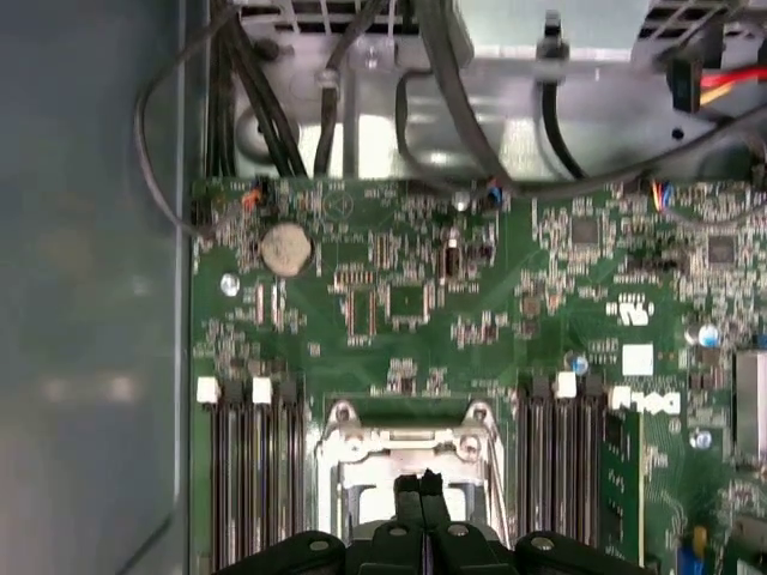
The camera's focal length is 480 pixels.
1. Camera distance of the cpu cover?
~19 cm
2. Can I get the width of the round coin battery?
~2 cm
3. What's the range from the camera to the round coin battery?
~19 cm
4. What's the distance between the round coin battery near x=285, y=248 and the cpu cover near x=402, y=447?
~9 cm
